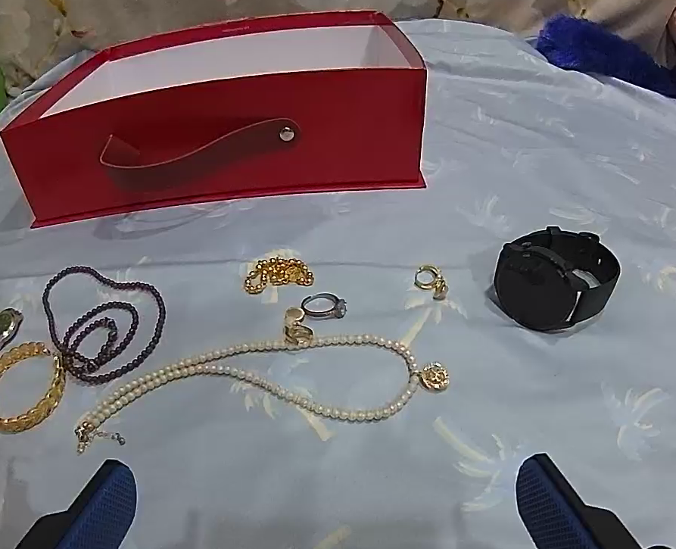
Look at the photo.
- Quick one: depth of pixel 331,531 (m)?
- 0.161 m
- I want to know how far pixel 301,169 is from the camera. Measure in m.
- 0.335 m
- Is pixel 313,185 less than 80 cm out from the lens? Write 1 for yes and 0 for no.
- 1
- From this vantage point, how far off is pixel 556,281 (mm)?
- 216 mm
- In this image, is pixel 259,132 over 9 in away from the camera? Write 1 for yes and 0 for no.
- 1
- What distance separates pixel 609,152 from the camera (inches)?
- 16.1 in
